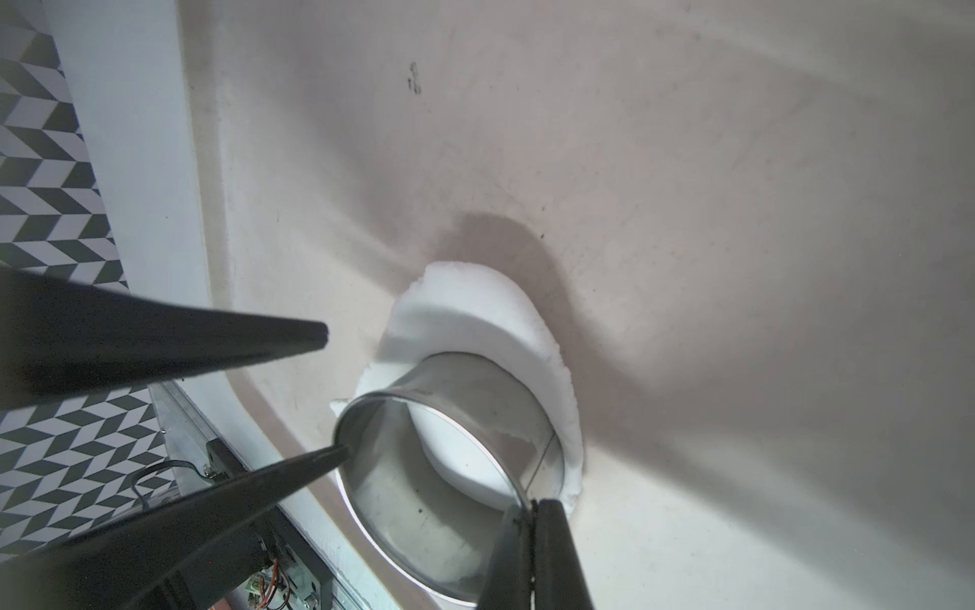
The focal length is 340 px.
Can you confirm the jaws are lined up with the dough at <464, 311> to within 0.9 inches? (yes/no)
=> No.
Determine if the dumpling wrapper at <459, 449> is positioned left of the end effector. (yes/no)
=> Yes.
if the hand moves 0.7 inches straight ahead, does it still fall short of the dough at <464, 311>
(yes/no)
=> Yes.
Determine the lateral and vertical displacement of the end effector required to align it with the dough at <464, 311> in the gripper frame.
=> 0.7 inches to the left, then 1.5 inches up.
